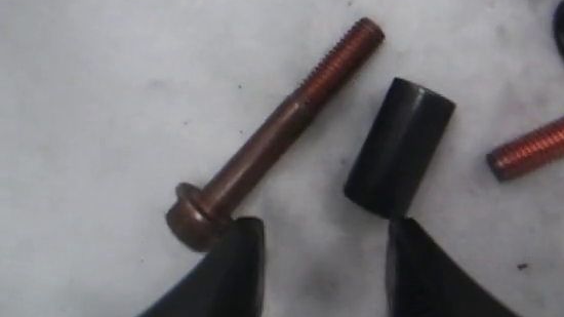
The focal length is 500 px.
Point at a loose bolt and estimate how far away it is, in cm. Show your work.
Pixel: (272, 132)
Endpoints: (178, 236), (358, 20)
Size in pixels = sqrt((358 - 178)^2 + (236 - 20)^2) = 281 px
Real size ≈ 7.3 cm
Distance = focal length * real size / size in pixels = 500 * 7.3 / 281 = 13.0 cm
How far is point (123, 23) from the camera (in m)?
0.14
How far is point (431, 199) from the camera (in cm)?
14.2
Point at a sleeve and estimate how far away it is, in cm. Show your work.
Pixel: (400, 149)
Endpoints: (369, 210), (426, 88)
Size in pixels = sqrt((426 - 369)^2 + (210 - 88)^2) = 135 px
Real size ≈ 3.4 cm
Distance = focal length * real size / size in pixels = 500 * 3.4 / 135 = 12.6 cm
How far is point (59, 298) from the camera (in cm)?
14.2
